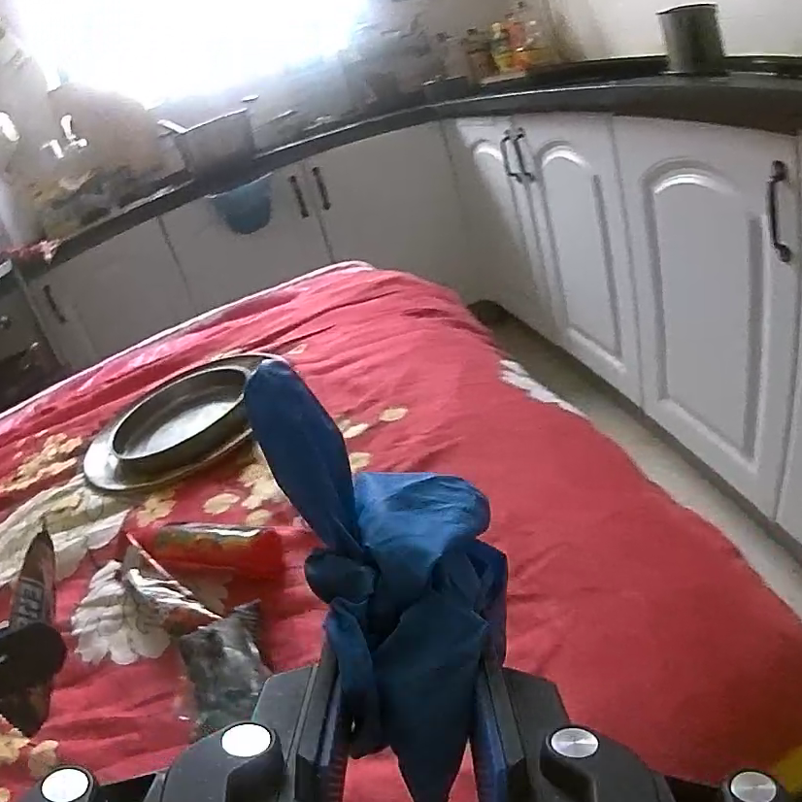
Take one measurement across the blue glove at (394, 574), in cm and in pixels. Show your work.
True size ~ 3.6 cm
Edge pixels: (321, 597), (490, 545)
Size in the image = sqrt((490 - 321)**2 + (597 - 545)**2) = 177 px
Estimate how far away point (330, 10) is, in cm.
158.7
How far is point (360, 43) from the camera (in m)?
1.654
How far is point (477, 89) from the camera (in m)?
1.301
